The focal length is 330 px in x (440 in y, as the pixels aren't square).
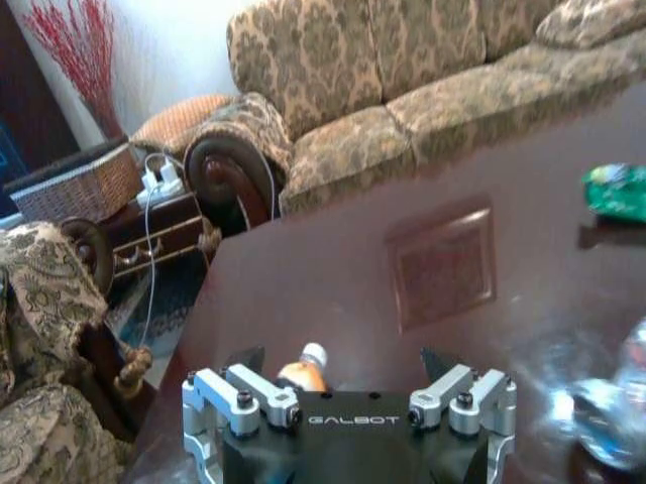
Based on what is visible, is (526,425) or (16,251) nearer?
(526,425)

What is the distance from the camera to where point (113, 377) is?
36.44 inches

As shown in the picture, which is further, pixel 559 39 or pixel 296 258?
pixel 559 39

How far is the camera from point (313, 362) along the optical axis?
1.305 ft

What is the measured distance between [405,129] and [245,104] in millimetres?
725

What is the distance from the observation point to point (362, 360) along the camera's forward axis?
0.45m

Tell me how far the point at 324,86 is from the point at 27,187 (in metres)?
1.38

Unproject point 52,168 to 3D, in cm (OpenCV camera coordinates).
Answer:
(-123.7, -25.7, 146.6)

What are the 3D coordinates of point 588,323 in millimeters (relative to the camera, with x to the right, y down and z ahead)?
(305, 69, 378)

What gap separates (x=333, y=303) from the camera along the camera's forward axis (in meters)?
0.56

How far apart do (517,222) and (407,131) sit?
78.2 cm

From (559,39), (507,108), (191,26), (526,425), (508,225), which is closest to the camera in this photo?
(526,425)

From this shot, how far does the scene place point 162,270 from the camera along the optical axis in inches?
60.93

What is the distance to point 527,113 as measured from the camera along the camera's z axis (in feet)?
3.75

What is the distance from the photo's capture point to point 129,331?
1753mm

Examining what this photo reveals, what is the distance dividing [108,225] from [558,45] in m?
2.02

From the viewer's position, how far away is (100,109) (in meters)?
1.87

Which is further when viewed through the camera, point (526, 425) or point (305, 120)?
point (305, 120)

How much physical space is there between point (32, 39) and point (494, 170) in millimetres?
2521

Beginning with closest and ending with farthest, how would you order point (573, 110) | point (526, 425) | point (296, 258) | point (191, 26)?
1. point (526, 425)
2. point (296, 258)
3. point (573, 110)
4. point (191, 26)

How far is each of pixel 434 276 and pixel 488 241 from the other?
10.8cm

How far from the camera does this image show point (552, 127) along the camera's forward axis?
30.51 inches

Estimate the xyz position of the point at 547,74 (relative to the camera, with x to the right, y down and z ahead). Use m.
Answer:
(0.846, -0.490, 1.246)
